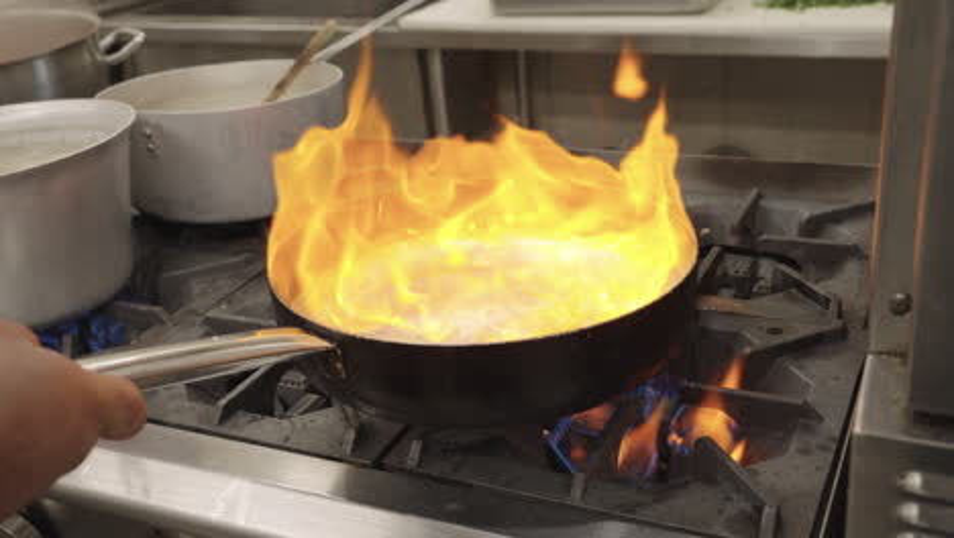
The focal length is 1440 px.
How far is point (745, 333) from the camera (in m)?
1.14
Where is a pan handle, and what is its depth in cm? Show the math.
Position in the image: (204, 357)
Edges: (82, 367), (333, 345)
Apparent size = √((333 - 82)² + (367 - 345)²) = 252 px
Actual size ≈ 17.0 cm
Distance from the camera = focal length · actual size / apparent size = 1440 · 17.0 / 252 = 97.1 cm
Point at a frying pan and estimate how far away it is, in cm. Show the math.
Position in the image: (441, 367)
Edges: (86, 367), (679, 349)
Apparent size = √((679 - 86)² + (367 - 349)²) = 593 px
Actual size ≈ 41.5 cm
Distance from the camera = focal length · actual size / apparent size = 1440 · 41.5 / 593 = 100.8 cm
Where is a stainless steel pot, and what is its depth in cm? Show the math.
Position in the image: (221, 135)
Edges: (133, 174), (341, 82)
Apparent size = √((341 - 133)² + (174 - 82)²) = 227 px
Actual size ≈ 22.2 cm
Distance from the camera = focal length · actual size / apparent size = 1440 · 22.2 / 227 = 140.8 cm
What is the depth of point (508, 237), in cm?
129.6
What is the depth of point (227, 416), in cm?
111.8
